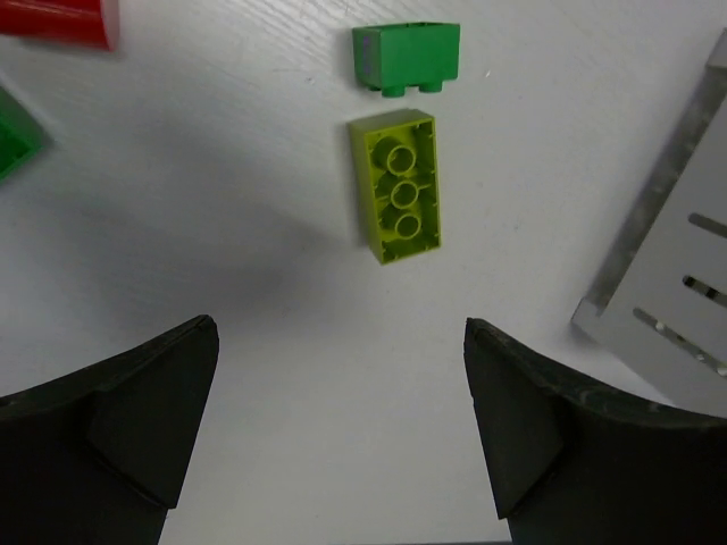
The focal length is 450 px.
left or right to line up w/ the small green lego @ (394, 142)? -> Right
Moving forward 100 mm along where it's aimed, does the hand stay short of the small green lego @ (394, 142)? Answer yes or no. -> No
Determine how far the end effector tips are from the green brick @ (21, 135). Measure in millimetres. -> 122 mm
